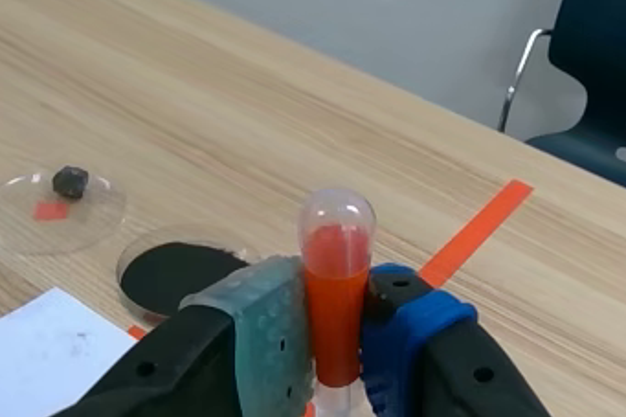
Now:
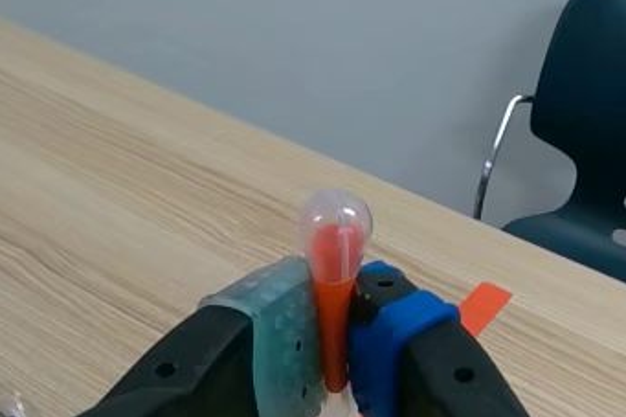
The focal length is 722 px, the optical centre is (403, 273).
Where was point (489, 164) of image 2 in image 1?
[512, 89]
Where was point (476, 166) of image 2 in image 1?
[501, 89]
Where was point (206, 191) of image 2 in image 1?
[315, 113]
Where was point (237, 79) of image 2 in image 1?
[295, 11]
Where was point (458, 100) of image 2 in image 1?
[486, 31]
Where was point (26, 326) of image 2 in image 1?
[222, 200]
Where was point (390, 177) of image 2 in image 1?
[424, 98]
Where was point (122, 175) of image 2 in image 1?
[254, 100]
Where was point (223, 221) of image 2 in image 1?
[330, 134]
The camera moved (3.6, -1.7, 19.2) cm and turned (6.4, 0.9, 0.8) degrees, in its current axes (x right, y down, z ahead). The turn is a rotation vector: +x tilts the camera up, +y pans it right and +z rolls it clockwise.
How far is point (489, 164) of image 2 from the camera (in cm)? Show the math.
Match in image 1: (512, 89)
Lens distortion: small
Corrected for the turn = (512, 89) rotated by (-6.4, -0.9, -0.8) degrees = (496, 172)
Shift in y = 172 − 164 = 8 px, too small to triangulate
Depth ≈ 97.4 cm
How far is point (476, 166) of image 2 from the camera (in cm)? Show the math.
Match in image 1: (501, 89)
Lens distortion: small
Corrected for the turn = (501, 89) rotated by (-6.4, -0.9, -0.8) degrees = (485, 172)
Shift in x = 485 − 476 = 9 px, too small to triangulate
Depth ≈ 114.7 cm
